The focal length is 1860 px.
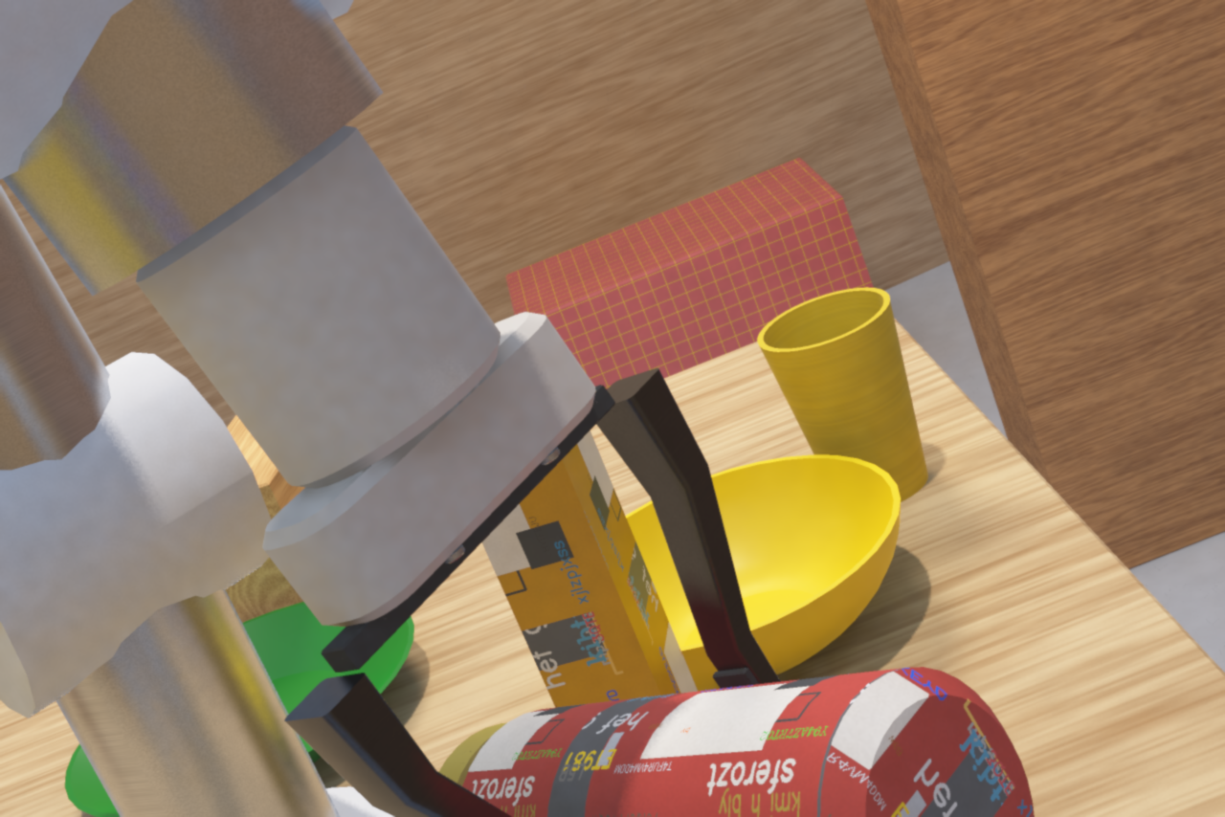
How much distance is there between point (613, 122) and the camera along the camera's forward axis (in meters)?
3.649

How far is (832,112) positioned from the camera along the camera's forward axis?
147.75 inches

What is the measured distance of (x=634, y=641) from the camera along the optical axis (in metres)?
0.661

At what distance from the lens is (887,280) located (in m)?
3.881

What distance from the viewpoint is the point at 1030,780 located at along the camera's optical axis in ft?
2.184

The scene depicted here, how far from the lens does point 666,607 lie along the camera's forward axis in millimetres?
868

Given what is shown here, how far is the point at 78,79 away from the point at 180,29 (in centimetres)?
2.0

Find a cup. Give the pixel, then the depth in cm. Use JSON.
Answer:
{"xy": [849, 382], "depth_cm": 87.0}

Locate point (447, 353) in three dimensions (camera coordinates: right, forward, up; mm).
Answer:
(-33, 370, 11)

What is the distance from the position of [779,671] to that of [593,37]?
9.651ft

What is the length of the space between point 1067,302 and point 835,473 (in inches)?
64.07

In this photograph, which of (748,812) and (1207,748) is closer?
(748,812)

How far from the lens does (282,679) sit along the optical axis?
3.174ft

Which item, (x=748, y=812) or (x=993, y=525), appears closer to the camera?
(x=748, y=812)

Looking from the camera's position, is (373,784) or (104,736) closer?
(373,784)

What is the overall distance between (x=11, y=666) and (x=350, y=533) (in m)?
0.317

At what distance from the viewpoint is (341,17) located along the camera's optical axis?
3468 mm

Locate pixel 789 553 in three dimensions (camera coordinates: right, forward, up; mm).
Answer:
(83, 871, -68)
